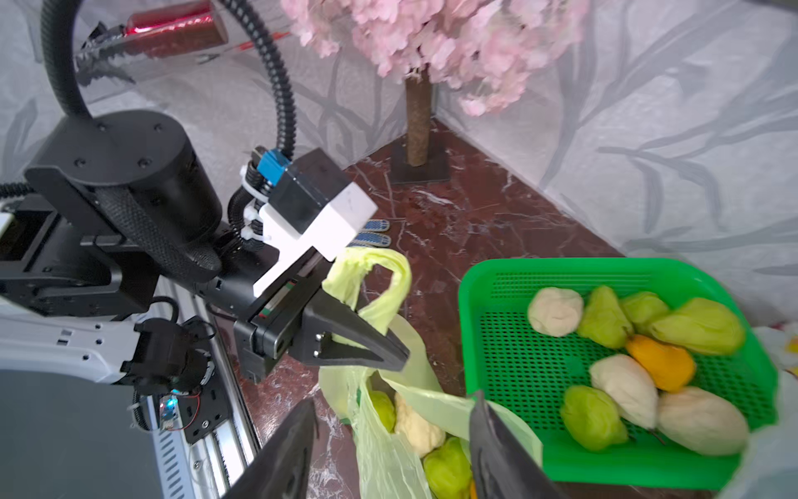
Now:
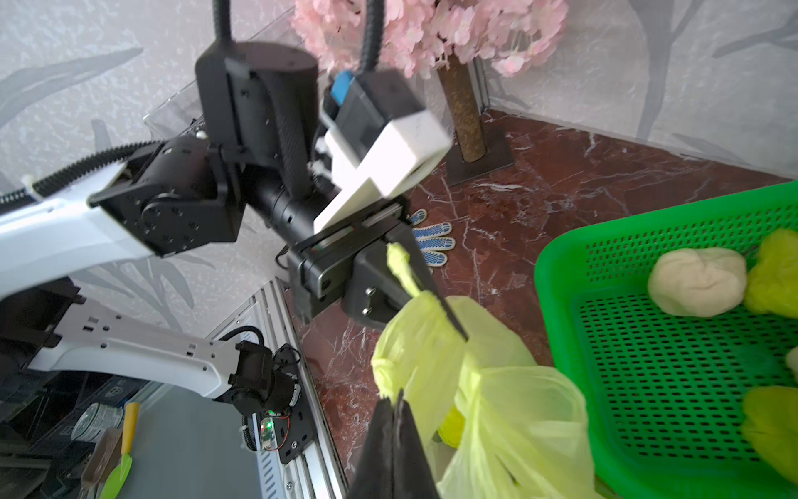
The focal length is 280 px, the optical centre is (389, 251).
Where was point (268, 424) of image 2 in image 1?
[170, 402]
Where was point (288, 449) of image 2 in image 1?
[196, 428]
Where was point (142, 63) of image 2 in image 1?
out of view
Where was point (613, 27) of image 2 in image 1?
[544, 97]
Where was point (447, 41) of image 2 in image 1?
[424, 58]
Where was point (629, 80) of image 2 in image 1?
[544, 142]
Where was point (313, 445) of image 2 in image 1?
[227, 424]
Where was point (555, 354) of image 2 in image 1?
[465, 357]
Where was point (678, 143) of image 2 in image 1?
[562, 201]
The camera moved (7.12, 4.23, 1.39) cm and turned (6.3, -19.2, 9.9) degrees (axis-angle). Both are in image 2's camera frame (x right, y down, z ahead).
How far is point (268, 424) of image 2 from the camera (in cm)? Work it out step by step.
Same point in image 1: (170, 402)
Lens distortion: small, but non-square pixels can throw off triangulation
Depth by eye ≈ 49.4 cm
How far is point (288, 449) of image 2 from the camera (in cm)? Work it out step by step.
Same point in image 1: (196, 428)
Lens distortion: small, but non-square pixels can throw off triangulation
Depth by eye ≈ 46.0 cm
